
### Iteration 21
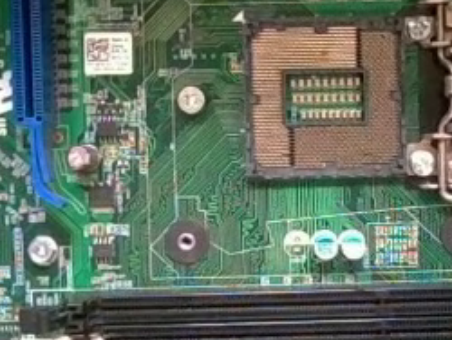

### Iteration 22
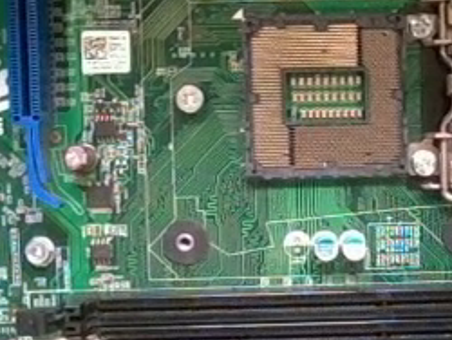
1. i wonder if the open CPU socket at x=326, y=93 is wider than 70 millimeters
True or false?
False.
